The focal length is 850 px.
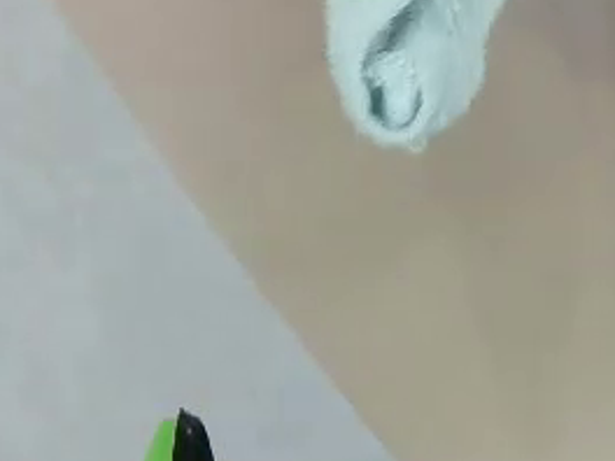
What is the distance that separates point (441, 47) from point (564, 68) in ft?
0.650

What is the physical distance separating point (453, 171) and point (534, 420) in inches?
5.49

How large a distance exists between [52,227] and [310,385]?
555mm

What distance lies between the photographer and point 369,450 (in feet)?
5.067

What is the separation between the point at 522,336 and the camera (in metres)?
0.392

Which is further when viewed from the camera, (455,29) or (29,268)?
(29,268)

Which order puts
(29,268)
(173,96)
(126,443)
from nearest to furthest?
(173,96) < (29,268) < (126,443)

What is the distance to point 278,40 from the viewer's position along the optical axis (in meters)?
0.365

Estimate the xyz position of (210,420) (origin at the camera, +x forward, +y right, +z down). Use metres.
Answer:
(1.610, -0.189, 0.369)

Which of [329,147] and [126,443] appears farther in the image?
[126,443]

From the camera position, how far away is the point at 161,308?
1.528m

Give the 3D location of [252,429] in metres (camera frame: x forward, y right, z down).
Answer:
(1.596, -0.107, 0.384)

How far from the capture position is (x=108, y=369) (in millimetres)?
1624

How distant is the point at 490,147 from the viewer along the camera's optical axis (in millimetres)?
360

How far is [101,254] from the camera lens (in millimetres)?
1512

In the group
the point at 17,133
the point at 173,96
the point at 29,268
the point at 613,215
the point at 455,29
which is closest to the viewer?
the point at 455,29

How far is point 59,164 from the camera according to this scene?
1457 millimetres

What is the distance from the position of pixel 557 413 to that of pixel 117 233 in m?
1.177

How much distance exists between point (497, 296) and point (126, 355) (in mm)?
1303

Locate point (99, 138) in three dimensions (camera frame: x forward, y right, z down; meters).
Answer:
(1.417, -0.359, -0.155)

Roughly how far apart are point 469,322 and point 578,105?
0.117 meters

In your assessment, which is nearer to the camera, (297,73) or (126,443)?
(297,73)

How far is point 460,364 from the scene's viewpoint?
0.407 metres
